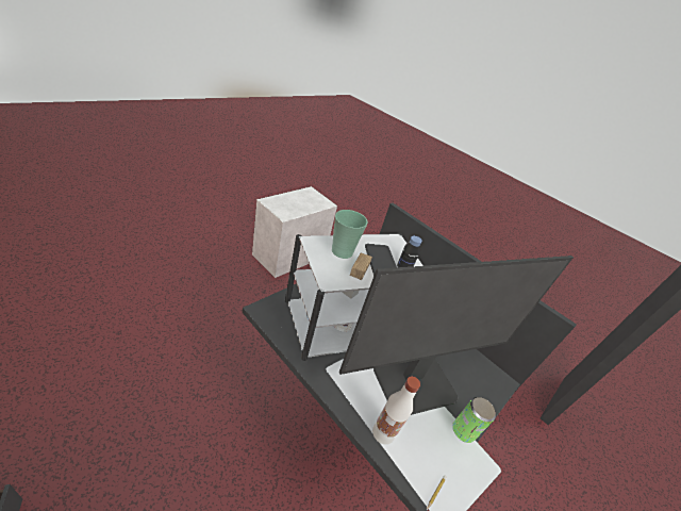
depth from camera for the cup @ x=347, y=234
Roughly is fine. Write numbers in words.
nine hundred fifty-six millimetres
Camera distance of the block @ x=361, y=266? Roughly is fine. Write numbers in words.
nine hundred fifty-six millimetres
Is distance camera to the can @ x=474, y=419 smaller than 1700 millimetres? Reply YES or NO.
YES
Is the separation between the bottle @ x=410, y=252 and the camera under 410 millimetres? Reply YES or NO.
NO
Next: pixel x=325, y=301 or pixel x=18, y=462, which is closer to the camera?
pixel x=325, y=301
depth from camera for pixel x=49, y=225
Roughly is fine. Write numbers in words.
two thousand three hundred five millimetres
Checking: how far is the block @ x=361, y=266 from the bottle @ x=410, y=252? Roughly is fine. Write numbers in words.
one hundred forty-five millimetres
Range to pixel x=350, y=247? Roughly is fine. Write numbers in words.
nine hundred ninety-one millimetres
